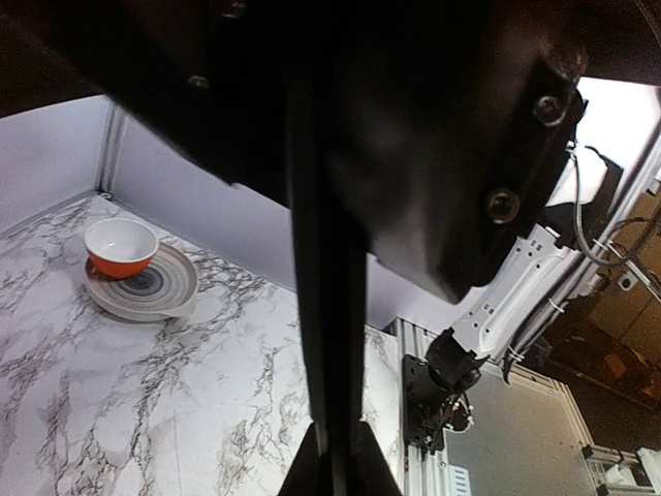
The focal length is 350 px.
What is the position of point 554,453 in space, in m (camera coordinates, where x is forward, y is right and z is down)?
(0.534, 0.441, 0.402)

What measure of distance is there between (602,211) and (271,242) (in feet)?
1.887

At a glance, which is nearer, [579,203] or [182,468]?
[182,468]

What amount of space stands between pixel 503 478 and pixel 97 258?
702 mm

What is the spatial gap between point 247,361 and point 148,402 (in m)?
0.158

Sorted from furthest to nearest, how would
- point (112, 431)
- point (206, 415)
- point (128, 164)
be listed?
point (128, 164) → point (206, 415) → point (112, 431)

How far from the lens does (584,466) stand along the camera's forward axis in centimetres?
52.2

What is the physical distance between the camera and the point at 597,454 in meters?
0.551

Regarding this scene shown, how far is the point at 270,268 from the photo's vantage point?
71.4cm

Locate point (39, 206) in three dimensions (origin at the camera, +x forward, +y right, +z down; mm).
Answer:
(493, -565, -93)

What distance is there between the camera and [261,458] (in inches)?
13.65

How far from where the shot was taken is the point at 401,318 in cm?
74.4

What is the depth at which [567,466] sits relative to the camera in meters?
0.510

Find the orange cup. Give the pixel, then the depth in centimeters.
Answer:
(120, 249), 48.2 centimeters

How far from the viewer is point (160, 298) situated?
473mm

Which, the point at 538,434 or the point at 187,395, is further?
the point at 538,434

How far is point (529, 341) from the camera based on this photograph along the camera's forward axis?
71.3cm

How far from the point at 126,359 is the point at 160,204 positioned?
0.418 m
